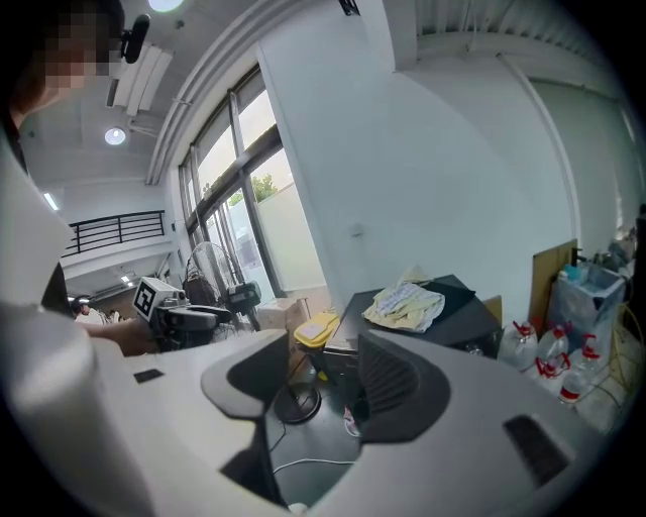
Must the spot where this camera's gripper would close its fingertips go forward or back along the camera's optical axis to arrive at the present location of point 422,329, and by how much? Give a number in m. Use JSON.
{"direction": "forward", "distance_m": 0.306}

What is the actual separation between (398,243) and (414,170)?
528 mm

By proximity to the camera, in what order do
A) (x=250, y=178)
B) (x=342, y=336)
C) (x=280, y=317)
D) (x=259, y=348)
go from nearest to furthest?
(x=259, y=348)
(x=342, y=336)
(x=280, y=317)
(x=250, y=178)

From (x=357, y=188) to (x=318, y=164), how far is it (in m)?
0.402

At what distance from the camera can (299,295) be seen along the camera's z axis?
199.2 cm

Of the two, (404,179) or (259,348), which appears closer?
(259,348)

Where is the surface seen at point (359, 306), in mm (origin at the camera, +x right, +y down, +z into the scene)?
(199, 264, 770)

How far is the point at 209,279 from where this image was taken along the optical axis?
9.534 feet

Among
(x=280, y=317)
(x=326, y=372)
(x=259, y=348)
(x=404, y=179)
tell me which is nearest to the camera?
(x=259, y=348)

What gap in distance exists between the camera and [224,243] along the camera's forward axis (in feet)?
8.082

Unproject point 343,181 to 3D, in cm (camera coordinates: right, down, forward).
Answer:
(16.5, -57.7, 109.2)

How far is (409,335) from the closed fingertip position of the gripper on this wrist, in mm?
483

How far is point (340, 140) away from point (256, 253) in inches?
71.18

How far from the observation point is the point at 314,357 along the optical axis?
1148 millimetres

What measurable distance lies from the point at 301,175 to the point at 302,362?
190.4cm

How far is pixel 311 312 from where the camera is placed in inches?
67.91

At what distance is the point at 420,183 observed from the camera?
0.864 metres

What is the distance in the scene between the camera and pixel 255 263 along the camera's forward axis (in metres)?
2.211

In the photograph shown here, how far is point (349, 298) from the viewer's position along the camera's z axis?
4.196ft

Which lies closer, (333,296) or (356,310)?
(356,310)

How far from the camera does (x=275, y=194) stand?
1.826 meters

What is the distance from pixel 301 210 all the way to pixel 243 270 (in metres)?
1.498

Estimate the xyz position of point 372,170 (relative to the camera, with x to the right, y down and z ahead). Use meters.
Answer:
(0.365, -0.622, 0.981)

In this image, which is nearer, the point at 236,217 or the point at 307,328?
the point at 307,328

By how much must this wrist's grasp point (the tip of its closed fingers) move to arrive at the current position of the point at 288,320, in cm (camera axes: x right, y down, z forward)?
(-34.0, 60.2, 136.1)

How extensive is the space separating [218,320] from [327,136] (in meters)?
1.389

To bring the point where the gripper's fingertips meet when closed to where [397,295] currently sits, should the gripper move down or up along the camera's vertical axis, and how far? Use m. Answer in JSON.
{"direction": "down", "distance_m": 0.115}
